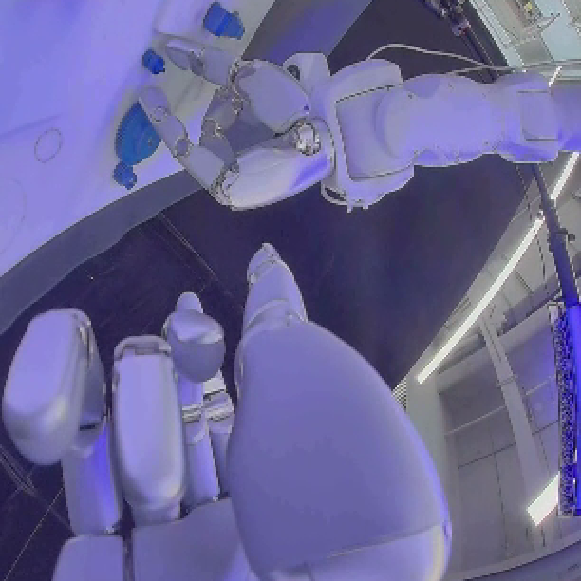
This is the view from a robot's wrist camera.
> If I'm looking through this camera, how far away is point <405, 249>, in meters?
0.972 m
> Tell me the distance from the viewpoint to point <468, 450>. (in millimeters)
2133 mm
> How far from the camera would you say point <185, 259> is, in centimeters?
95.8 cm
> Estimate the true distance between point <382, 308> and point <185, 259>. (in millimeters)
823 mm
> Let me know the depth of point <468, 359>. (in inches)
101.4 in
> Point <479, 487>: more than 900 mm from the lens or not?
yes
